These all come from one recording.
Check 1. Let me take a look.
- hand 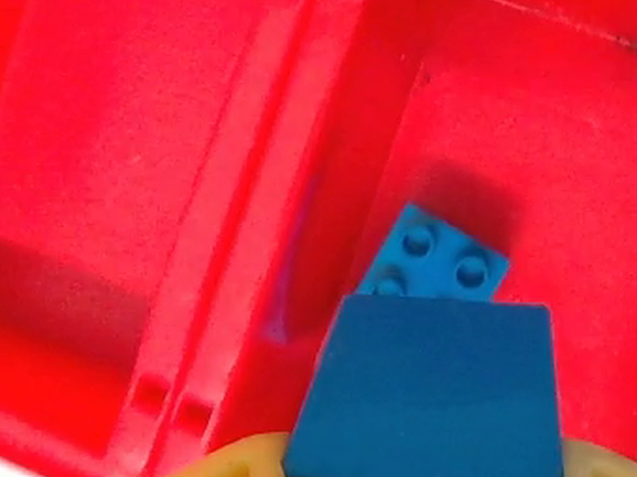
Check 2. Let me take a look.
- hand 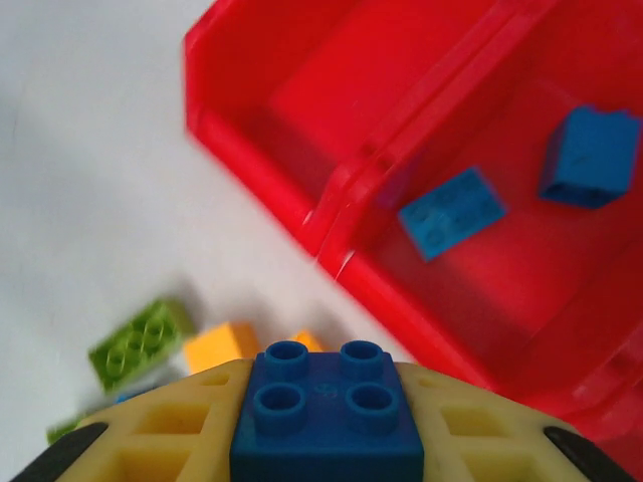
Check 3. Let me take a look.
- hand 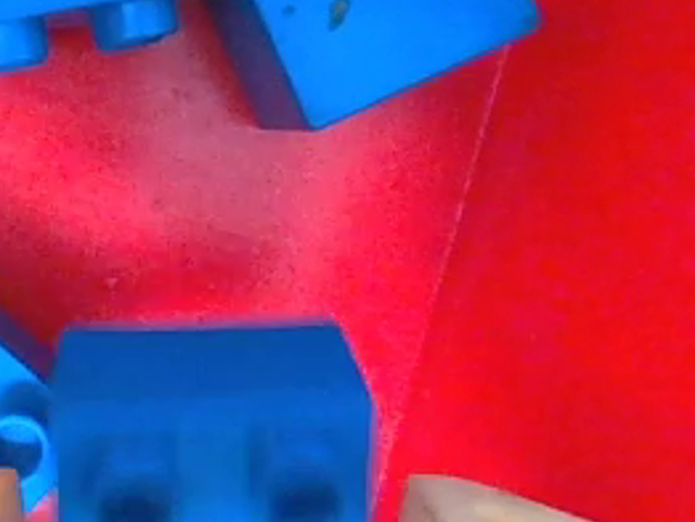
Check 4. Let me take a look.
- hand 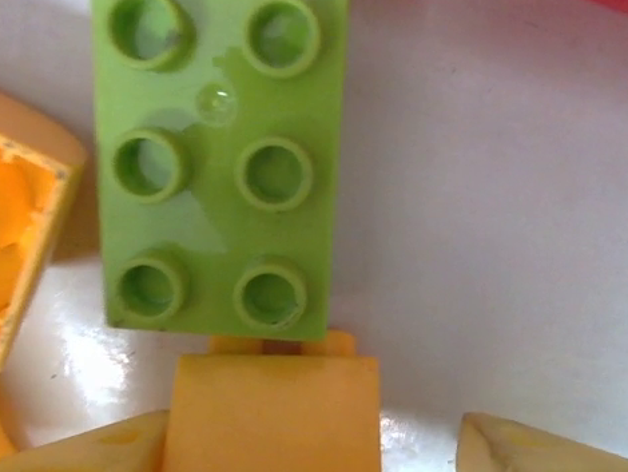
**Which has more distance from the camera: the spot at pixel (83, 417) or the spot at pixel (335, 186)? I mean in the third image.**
the spot at pixel (335, 186)

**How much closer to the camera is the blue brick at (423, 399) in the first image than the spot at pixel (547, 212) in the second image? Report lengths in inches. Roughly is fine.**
5 in

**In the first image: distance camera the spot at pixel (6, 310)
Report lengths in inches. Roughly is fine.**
about 10 in

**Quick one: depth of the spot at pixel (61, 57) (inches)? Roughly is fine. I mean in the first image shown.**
about 9 in

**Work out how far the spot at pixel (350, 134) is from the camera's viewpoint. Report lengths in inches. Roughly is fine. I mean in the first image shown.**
about 6 in

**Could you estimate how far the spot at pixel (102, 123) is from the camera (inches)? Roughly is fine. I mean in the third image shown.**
about 6 in

